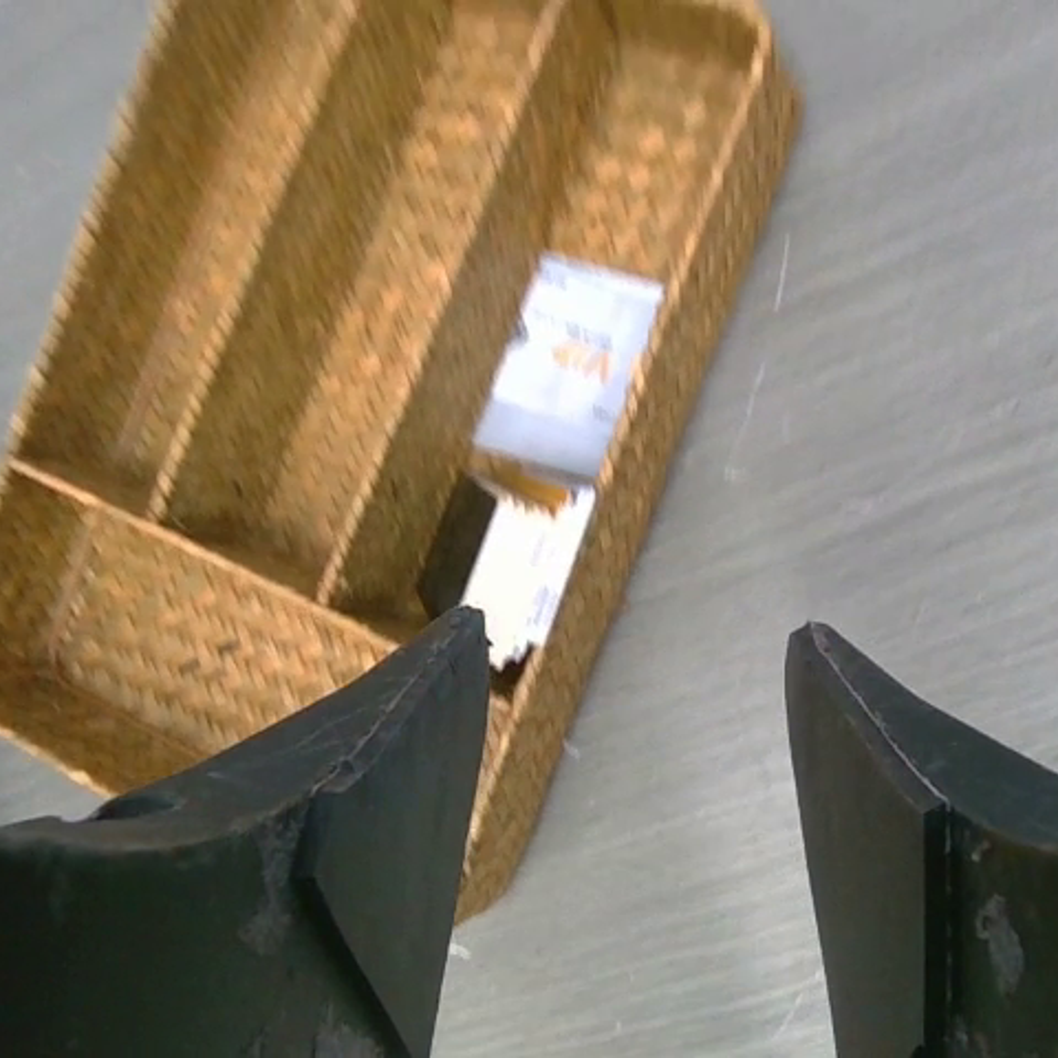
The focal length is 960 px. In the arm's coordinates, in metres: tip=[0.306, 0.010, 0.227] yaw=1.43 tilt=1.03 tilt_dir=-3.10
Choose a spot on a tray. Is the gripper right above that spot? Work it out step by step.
Tray: at (378, 144)
Going straight down, the gripper lands at: (816, 644)
Gap right in the picture ≈ -0.176 m
Gap up in the picture ≈ 0.209 m
Picture right, in the arm's axes = (cos(yaw), sin(yaw)) = (cos(1.43), sin(1.43)) = (0.140, 0.990)
Picture up, in the arm's axes = (-sin(yaw), cos(yaw)) = (-0.990, 0.140)
Move = gap right × picture right + gap up × picture up = -0.176 × (0.140, 0.990) + 0.209 × (-0.990, 0.140) = (-0.232, -0.145) m
Goal = tip + move = (0.306, 0.010) + (-0.232, -0.145) = (0.074, -0.135) m
Length of the move = √((-0.232)² + (-0.145)²) = 0.274 m
Lined up (within 0.02 m)? 0.274 ≥ 0.02, so no
